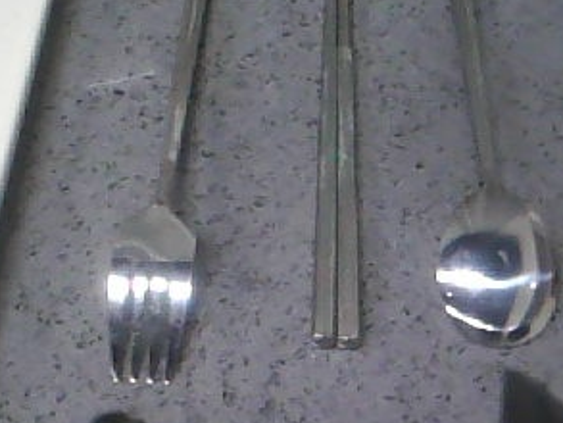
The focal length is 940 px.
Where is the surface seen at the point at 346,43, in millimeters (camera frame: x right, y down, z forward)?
(23, -60, 337)

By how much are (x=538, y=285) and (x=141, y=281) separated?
12.0cm

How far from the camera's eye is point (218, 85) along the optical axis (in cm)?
32.8

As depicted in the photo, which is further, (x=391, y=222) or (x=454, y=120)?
(x=454, y=120)

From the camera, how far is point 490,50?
340 millimetres

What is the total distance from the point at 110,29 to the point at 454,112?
0.12 m

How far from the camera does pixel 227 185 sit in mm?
305

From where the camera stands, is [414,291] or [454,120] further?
[454,120]

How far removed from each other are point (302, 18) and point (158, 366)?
144 mm

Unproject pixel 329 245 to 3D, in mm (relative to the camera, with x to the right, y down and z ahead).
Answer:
(15, 10, 293)

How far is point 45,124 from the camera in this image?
31.6 cm

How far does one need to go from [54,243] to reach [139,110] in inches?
2.23

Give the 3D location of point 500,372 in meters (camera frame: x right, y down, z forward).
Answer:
(0.064, 0.047, 0.273)

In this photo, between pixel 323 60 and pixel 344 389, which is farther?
pixel 323 60

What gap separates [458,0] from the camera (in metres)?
0.35

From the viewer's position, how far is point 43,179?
305mm

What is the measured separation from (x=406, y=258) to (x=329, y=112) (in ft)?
0.20

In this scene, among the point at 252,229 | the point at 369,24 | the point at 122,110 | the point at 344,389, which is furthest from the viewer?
the point at 369,24

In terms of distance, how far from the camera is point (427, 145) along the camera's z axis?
31.6 centimetres

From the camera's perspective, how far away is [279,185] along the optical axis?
306mm

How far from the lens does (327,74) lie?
0.33 meters

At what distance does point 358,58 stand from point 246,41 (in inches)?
1.59

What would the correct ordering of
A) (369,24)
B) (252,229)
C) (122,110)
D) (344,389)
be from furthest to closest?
(369,24), (122,110), (252,229), (344,389)
